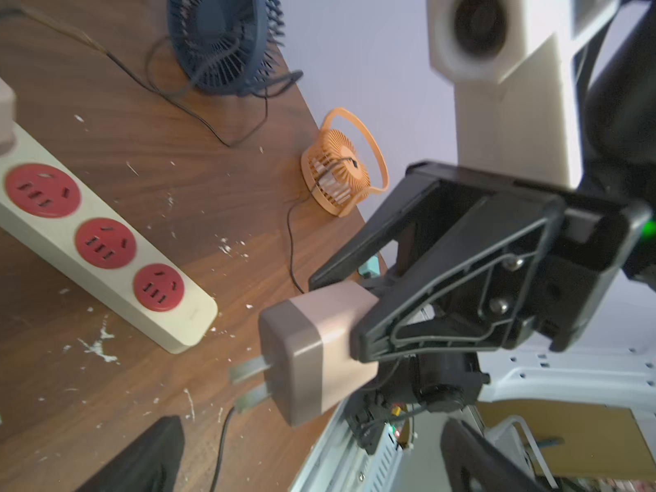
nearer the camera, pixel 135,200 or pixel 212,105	pixel 135,200
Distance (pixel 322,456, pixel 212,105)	0.45 metres
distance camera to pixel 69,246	0.18 metres
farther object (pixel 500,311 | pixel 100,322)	pixel 100,322
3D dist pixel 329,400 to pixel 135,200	0.26 metres
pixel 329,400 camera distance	0.11 metres
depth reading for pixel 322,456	0.31 metres
